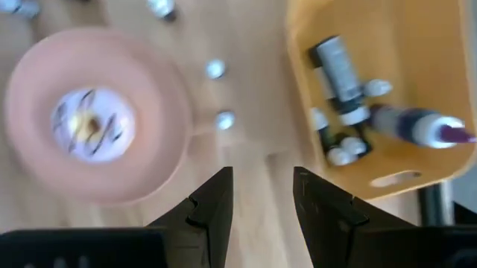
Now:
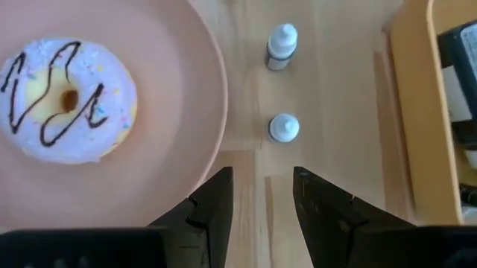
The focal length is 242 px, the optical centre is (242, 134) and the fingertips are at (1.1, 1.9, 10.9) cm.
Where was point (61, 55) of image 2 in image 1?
[85, 100]
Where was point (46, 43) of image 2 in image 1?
[76, 94]
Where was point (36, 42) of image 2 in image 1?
[69, 94]
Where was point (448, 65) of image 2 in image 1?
[318, 66]
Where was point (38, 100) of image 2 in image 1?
[79, 130]
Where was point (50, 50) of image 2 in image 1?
[78, 98]
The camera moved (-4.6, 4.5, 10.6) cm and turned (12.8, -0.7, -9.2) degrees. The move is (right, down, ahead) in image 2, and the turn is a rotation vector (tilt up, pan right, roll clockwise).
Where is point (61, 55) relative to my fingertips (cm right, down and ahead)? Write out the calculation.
Match in image 1: (85, 100)
Lens distortion: small
Without the rotation = (85, 100) rotated by (-12.8, 0.7, 9.2) degrees = (95, 130)
Parallax in y = 130 − 55 = 75 px
Pixels from centre = 130 − 134 = -4 px
Depth = (focal length × move down − pixels from centre × move ahead) / parallax = (242 × 4.5 − (-4) × 10.6) / 75 = (1089 − (-42.4)) / 75 = 1131.4 / 75 = 15.1 cm
Right of the camera = (x − centre x) × depth / focal length = (61 − 242) × 15.1 / 242 = -11.3 cm
Down from the camera = (y − centre y) × depth / focal length = (55 − 134) × 15.1 / 242 = -4.9 cm
Offset = (right, down, depth) − fingertips = (-11.3, -4.9, 15.1) − (1.1, 1.9, 10.9) = (-12.4, -6.8, 4.2) cm
Between the fingers? no
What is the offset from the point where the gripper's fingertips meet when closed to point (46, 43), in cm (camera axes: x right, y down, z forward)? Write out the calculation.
Match in image 1: (76, 94)
Lens distortion: small
Without the rotation = (76, 94) rotated by (-12.8, 0.7, 9.2) degrees = (88, 123)
Parallax in y = 123 − 43 = 80 px
Pixels from centre = 123 − 134 = -11 px
Depth = (focal length × move down − pixels from centre × move ahead) / parallax = (242 × 4.5 − (-11) × 10.6) / 80 = (1089 − (-116.6)) / 80 = 1205.6 / 80 = 15.1 cm
Right of the camera ≈ -12.4 cm
Down from the camera ≈ -5.8 cm
Offset = (right, down, depth) − fingertips = (-12.4, -5.8, 15.1) − (1.1, 1.9, 10.9) = (-13.5, -7.7, 4.2) cm
Between the fingers? no
